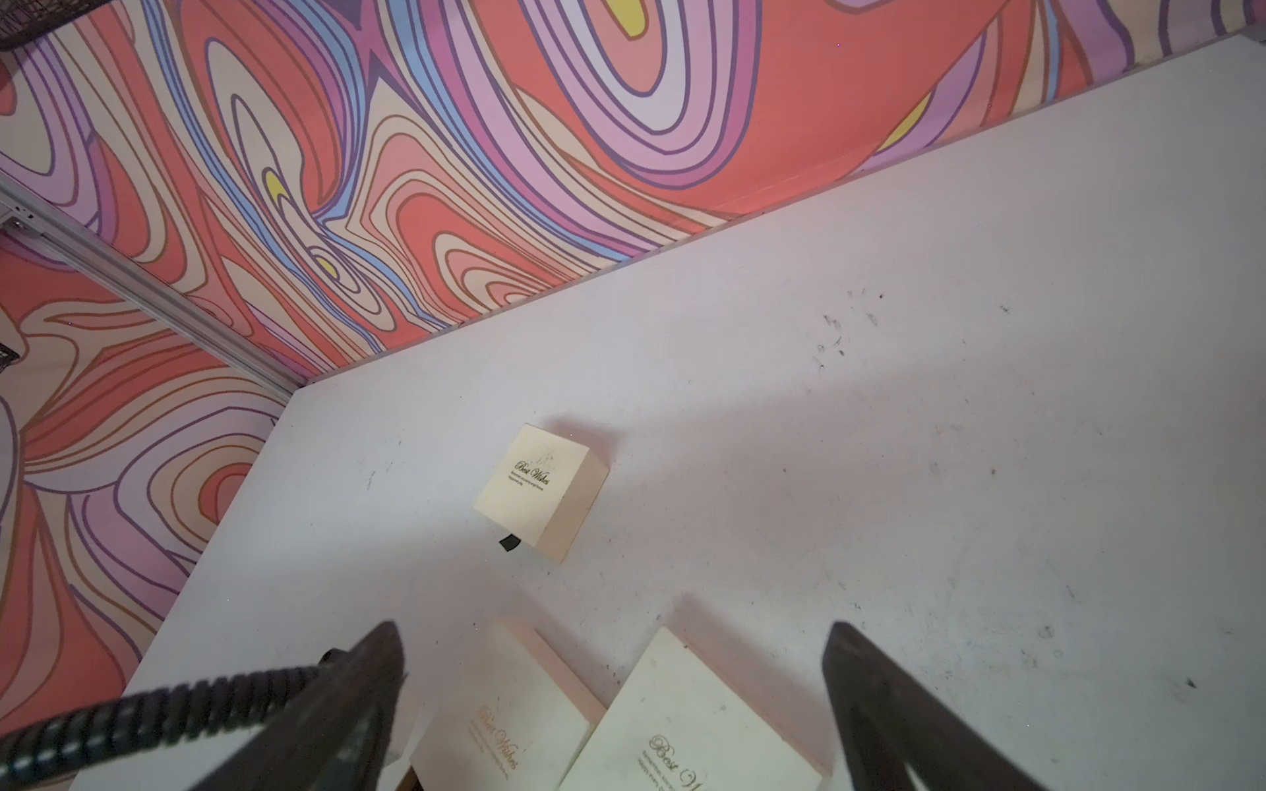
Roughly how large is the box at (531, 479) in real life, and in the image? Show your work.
Physical size ≈ 8.6 cm
Edge pixels: (501, 461), (587, 514)
Size in pixels = √((587 − 501)² + (514 − 461)²) = 101 px
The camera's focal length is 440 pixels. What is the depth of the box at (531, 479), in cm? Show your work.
Depth = focal length × physical size / size in pixels = 440 × 8.6 / 101 = 37.5 cm
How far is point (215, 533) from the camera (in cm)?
61.7
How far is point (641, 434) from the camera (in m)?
0.374
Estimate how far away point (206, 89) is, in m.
0.460
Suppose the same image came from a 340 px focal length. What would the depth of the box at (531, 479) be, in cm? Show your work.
Depth = focal length × physical size / size in pixels = 340 × 8.6 / 101 = 29.0 cm
